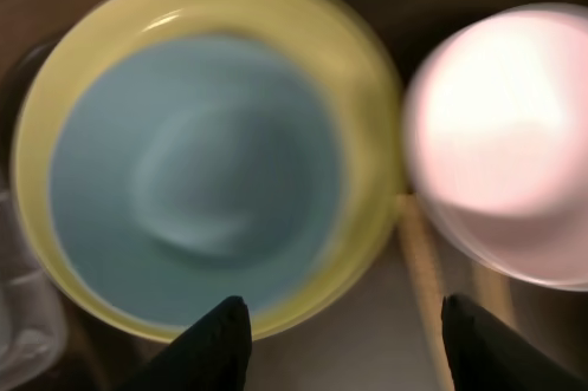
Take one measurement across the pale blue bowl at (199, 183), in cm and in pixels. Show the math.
Real size ≈ 14.5 cm
Edge pixels: (51, 207), (339, 152)
Size in the image = √((339 - 51)² + (207 - 152)²) = 293 px
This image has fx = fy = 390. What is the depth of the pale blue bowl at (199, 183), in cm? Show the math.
Depth = focal length × real size / size in the image = 390 × 14.5 / 293 = 19.3 cm
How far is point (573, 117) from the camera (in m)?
0.192
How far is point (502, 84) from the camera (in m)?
0.195
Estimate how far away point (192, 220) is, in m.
0.197
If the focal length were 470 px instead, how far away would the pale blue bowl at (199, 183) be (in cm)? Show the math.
Depth = focal length × real size / size in the image = 470 × 14.5 / 293 = 23.3 cm
